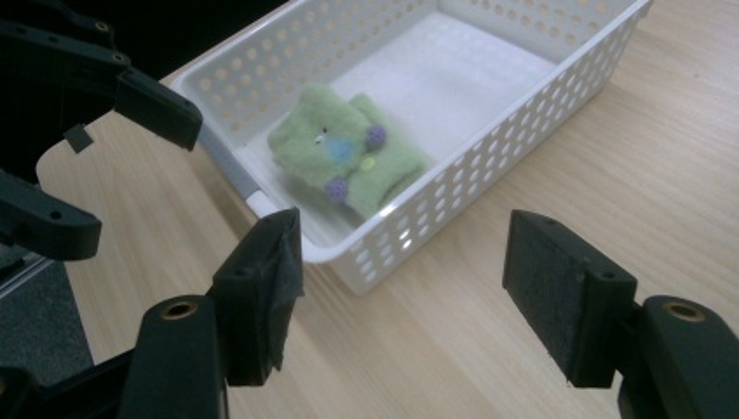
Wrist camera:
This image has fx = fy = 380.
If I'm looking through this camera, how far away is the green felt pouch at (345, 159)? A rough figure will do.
Its depth is about 262 mm.
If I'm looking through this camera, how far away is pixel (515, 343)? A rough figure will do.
Its depth is about 221 mm.
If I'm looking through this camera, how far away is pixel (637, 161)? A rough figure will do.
Its depth is about 266 mm.
